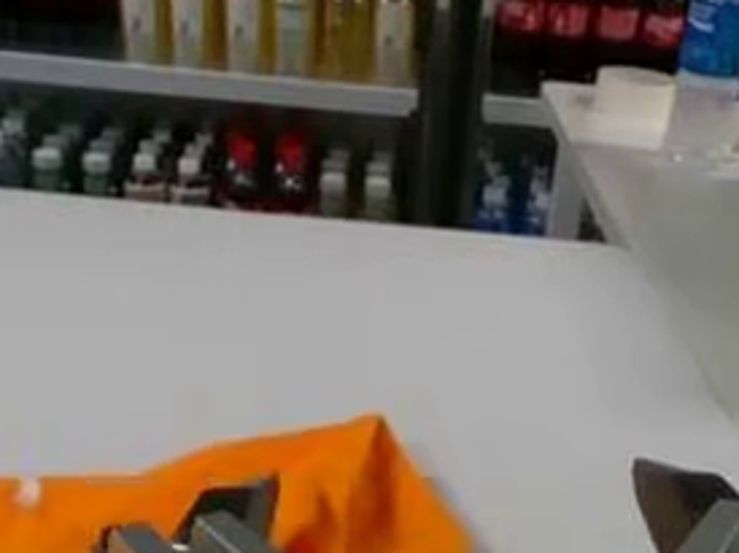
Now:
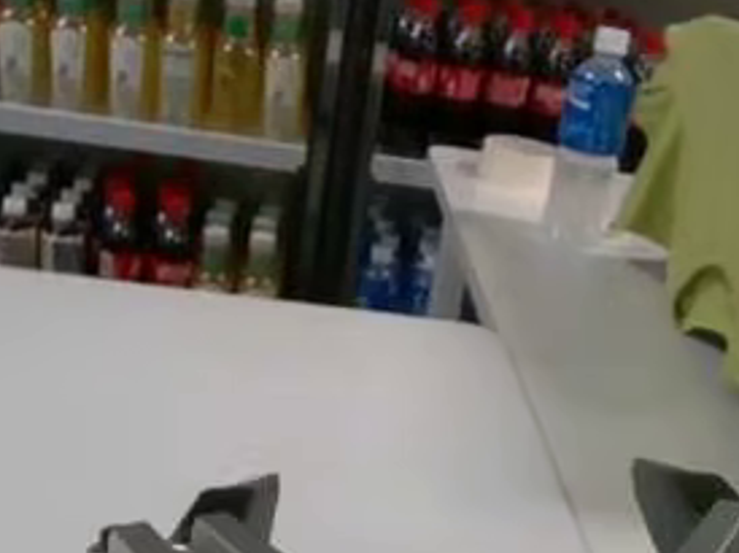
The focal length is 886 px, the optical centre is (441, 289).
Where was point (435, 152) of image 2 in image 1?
[548, 87]
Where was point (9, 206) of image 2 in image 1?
[139, 162]
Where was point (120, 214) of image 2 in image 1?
[241, 166]
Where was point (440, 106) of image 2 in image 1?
[551, 43]
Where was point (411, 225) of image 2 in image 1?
[521, 166]
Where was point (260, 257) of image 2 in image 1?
[375, 201]
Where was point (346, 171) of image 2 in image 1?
[456, 115]
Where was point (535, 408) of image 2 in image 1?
[677, 320]
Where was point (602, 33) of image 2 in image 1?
out of view
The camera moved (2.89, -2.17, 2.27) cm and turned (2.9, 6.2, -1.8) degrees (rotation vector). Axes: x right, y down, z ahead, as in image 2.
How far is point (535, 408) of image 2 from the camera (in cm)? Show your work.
Same point in image 1: (677, 320)
Lens distortion: small
Without the rotation = (677, 320) rotated by (-2.9, -6.2, 1.8) degrees = (576, 370)
Disparity in x = 576 − 535 = 41 px
Pixels from centre = 576 − 441 = 135 px
Depth = (focal length × move right − pixels from centre × move ahead) / disparity = (886 × 2.89 − 135 × 2.27) / 41 = (2560.54 − 306.45) / 41 = 2254.09 / 41 = 55.0 cm
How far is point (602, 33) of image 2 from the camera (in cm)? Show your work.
Same point in image 1: out of view, so can't triangulate
Estimated depth ≈ 82.6 cm
